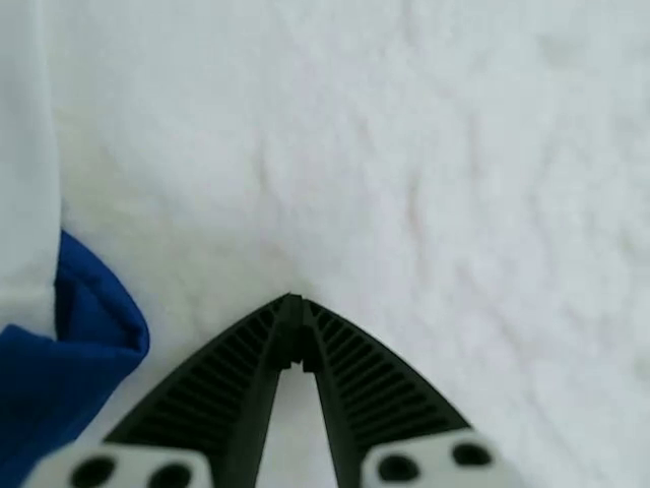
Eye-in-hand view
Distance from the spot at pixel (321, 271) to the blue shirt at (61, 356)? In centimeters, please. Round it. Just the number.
7

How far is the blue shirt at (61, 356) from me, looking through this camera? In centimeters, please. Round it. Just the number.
11

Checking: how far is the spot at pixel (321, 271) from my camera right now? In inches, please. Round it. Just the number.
5

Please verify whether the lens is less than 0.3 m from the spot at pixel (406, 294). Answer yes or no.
Yes

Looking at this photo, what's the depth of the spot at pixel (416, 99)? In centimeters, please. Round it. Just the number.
12

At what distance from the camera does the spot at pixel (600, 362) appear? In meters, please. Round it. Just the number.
0.12

